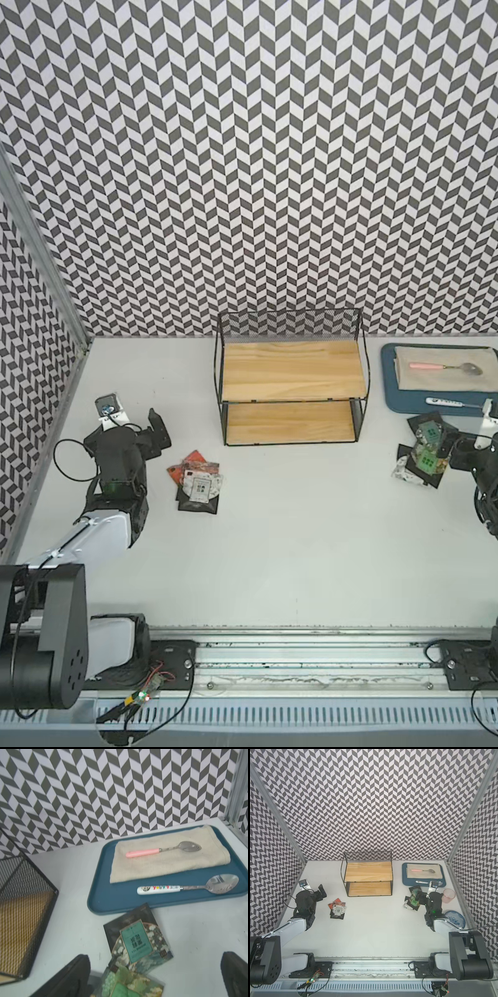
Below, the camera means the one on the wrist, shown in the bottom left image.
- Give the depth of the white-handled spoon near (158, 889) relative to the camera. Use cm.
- Estimated at 27.3 centimetres.
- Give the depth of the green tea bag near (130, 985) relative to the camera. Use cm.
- Estimated at 17.4 centimetres.
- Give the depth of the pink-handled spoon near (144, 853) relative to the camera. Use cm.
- Estimated at 35.4 centimetres.
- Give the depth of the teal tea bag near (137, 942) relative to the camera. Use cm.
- Estimated at 21.2 centimetres.
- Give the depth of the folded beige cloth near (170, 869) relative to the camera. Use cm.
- Estimated at 30.6 centimetres.
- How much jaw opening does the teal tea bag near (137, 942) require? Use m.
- 0.081 metres wide.
